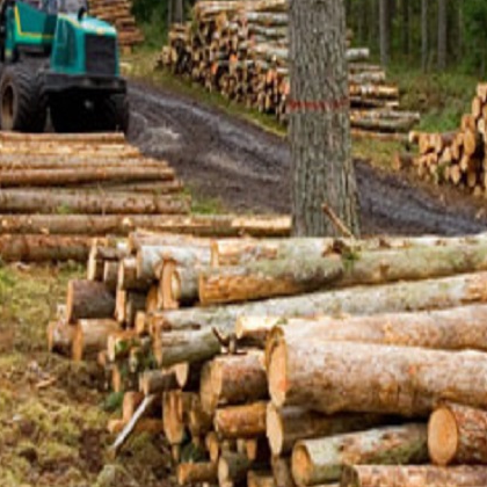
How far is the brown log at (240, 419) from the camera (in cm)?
478.5
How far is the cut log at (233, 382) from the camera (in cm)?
487.9
